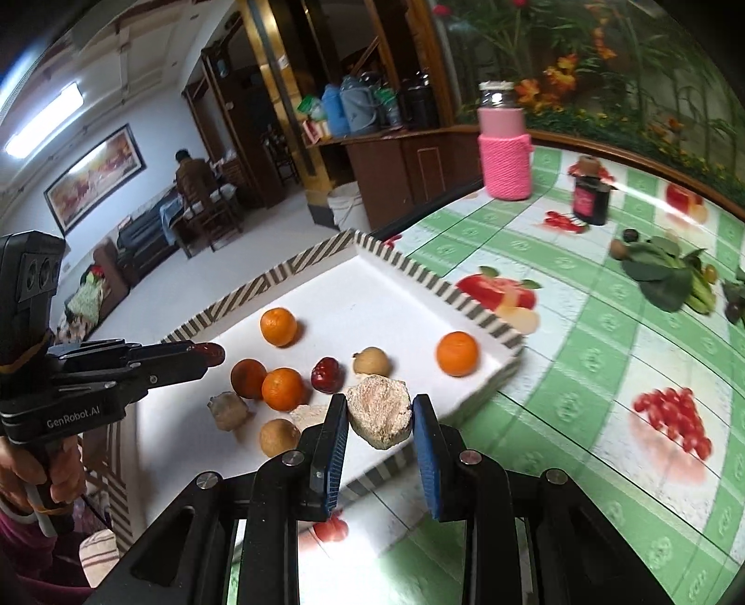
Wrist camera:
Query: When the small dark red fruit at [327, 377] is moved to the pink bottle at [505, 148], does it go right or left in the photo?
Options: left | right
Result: right
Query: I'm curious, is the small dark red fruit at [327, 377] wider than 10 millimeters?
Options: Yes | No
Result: Yes
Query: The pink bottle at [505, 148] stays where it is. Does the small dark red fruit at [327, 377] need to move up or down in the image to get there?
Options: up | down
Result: up
